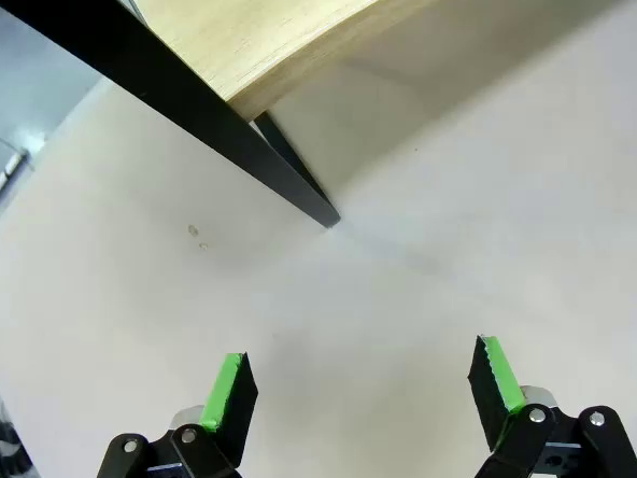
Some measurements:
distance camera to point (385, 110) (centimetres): 25.0
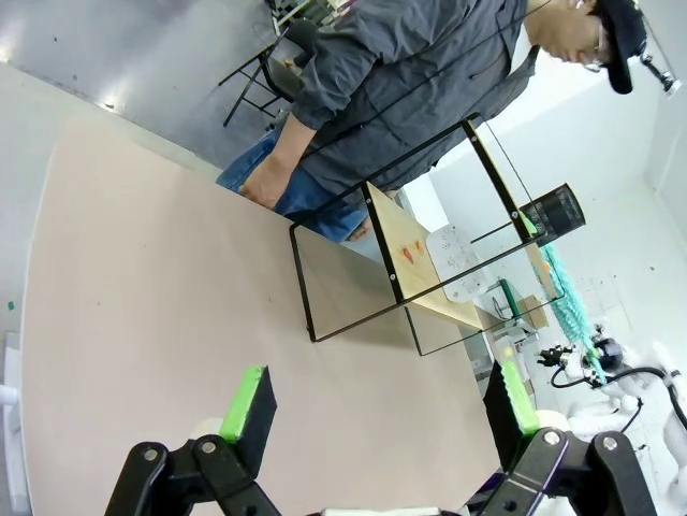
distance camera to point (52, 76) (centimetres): 105.5
